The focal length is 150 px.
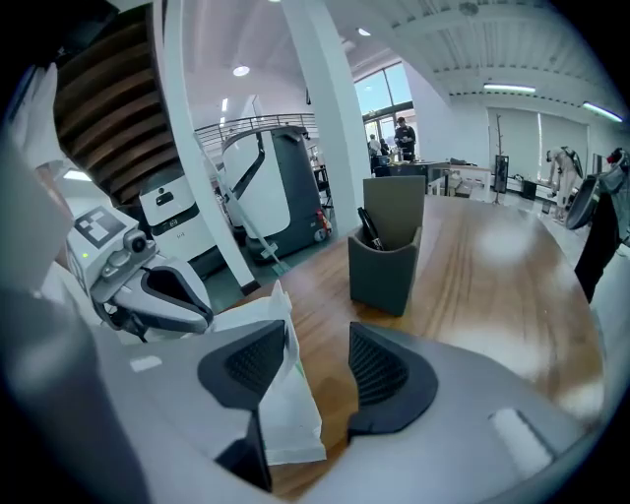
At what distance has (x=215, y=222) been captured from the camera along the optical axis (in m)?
0.711

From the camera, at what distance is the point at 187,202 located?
3.366 ft

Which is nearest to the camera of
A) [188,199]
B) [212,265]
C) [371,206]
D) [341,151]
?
[371,206]

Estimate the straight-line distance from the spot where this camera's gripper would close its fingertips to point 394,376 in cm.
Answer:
6.9

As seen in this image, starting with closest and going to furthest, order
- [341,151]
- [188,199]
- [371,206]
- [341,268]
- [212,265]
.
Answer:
[371,206]
[341,268]
[341,151]
[188,199]
[212,265]

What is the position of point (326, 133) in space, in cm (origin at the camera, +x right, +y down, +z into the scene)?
(5.7, -76.4, 83.4)

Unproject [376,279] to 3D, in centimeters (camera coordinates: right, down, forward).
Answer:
(7.4, 3.8, 17.8)

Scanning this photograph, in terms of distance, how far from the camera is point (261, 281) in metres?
1.072

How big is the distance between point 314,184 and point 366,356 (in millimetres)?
1284

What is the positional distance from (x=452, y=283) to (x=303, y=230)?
1157mm

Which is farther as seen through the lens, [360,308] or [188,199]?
[188,199]

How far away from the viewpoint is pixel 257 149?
0.910m

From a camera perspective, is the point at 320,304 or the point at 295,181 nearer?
the point at 320,304

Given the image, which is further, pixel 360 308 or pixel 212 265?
pixel 212 265

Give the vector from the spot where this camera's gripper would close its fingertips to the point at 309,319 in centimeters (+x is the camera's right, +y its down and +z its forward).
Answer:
(-0.5, 5.1, 9.9)

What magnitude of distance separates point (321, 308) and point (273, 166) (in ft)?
3.624

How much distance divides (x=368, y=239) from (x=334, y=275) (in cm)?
10.9

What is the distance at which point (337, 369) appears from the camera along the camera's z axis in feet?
0.451

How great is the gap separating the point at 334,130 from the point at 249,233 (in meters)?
1.031

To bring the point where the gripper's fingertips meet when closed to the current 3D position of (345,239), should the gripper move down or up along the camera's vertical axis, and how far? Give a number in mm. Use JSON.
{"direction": "up", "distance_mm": 78}

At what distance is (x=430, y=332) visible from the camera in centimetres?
14.2

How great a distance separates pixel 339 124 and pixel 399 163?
0.712m

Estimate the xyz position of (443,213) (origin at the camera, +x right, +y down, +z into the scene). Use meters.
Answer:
(0.431, -0.123, 0.411)

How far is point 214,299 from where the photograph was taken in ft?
3.220

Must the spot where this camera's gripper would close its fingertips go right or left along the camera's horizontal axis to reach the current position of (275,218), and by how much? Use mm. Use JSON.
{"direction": "left", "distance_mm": 328}

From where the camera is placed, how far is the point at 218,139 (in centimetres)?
408.7

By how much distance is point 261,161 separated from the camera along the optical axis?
3.126ft
